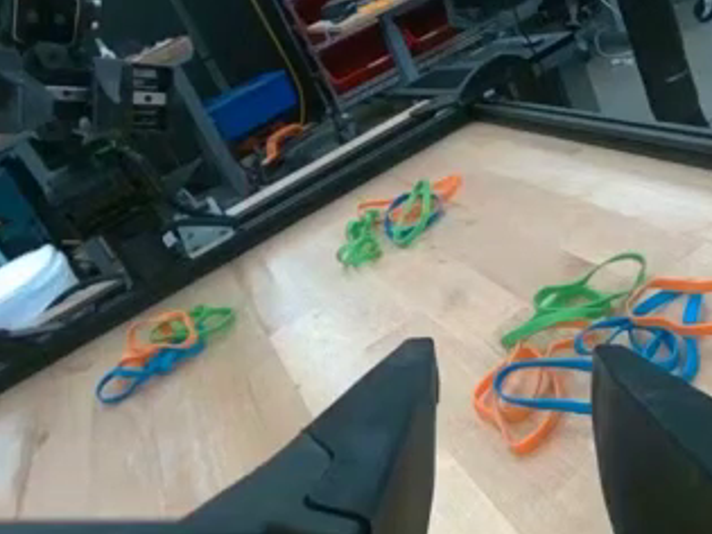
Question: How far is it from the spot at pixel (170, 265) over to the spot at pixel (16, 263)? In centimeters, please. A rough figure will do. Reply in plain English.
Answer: Going straight from the spot at pixel (170, 265) to the spot at pixel (16, 263) covers 213 centimeters.

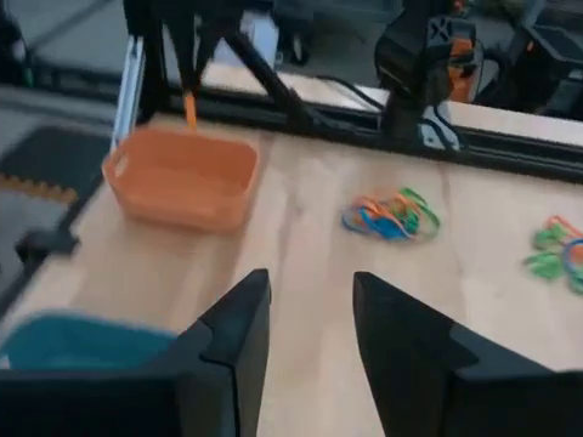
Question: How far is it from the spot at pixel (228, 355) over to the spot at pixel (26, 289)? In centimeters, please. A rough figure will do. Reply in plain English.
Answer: Going straight from the spot at pixel (228, 355) to the spot at pixel (26, 289) covers 38 centimeters.

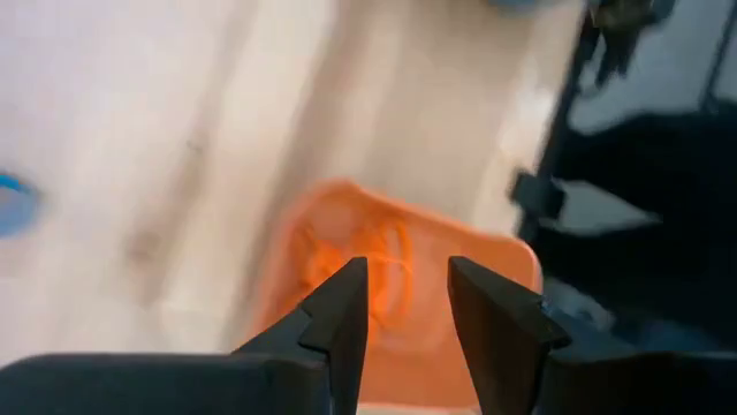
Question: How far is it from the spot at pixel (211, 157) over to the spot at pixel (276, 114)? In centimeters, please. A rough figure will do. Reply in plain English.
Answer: Going straight from the spot at pixel (211, 157) to the spot at pixel (276, 114) covers 4 centimeters.

